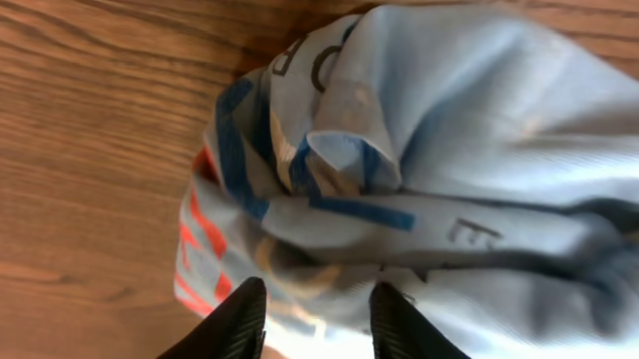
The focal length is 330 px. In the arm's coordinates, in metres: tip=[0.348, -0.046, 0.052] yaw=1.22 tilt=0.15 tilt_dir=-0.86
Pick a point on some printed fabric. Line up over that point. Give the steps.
Printed fabric: at (419, 150)
Where the gripper would land: (318, 284)
Error right in the image ≈ 0.027 m
Error up in the image ≈ 0.036 m
Image right, in the arm's axes = (cos(yaw), sin(yaw)) = (cos(1.22), sin(1.22)) = (0.344, 0.939)
Image up, in the arm's axes = (-sin(yaw), cos(yaw)) = (-0.939, 0.344)
Move = error right · image right + error up · image up = 0.027 · (0.344, 0.939) + 0.036 · (-0.939, 0.344) = (-0.025, 0.038) m
Goal = tip + move = (0.348, -0.046) + (-0.025, 0.038) = (0.323, -0.008) m
Length of the move = √((-0.025)² + 0.038²) = 0.045 m
Lined up before the move (within 0.02 m)? 0.045 ≥ 0.02, so no
